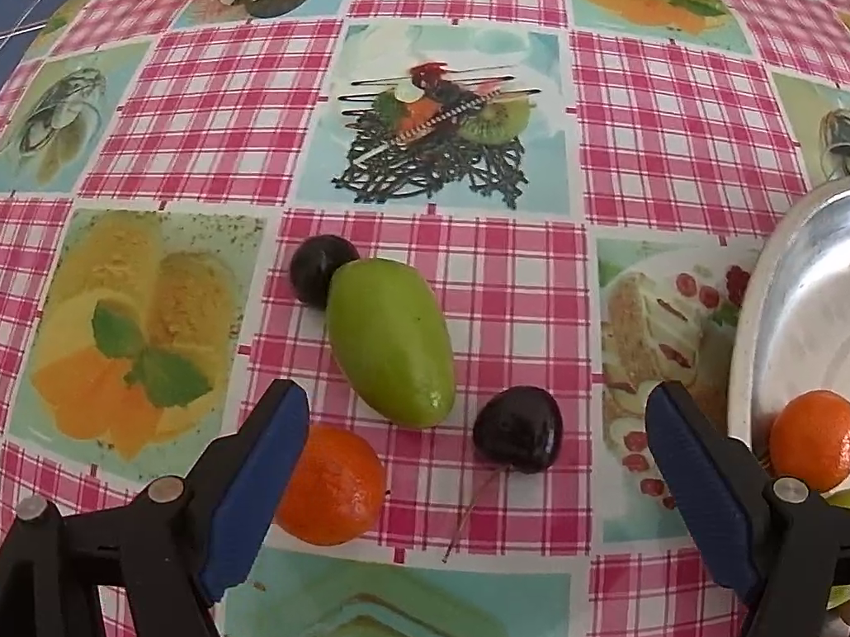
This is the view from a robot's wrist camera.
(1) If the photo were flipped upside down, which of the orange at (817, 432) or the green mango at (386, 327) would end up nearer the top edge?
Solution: the orange
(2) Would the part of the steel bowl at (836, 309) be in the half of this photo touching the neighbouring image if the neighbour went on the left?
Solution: no
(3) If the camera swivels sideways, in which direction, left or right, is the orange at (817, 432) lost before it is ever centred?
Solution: left
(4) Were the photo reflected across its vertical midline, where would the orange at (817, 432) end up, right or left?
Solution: left
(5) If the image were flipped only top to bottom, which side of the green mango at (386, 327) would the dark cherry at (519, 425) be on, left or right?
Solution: right
